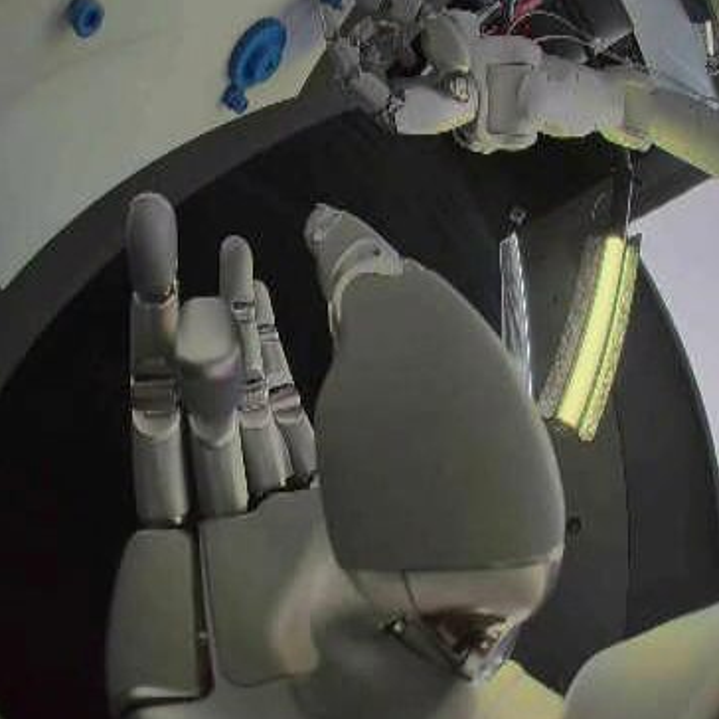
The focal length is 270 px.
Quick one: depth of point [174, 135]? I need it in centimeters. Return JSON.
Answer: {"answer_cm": 16.1}
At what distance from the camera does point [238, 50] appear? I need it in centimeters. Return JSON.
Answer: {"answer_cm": 14.0}
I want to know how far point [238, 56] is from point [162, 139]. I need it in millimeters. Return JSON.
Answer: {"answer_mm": 85}
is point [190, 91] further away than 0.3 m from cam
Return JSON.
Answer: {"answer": false}
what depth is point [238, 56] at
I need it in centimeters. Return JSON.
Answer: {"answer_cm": 14.4}
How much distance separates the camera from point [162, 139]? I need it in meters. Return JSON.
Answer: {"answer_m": 0.152}
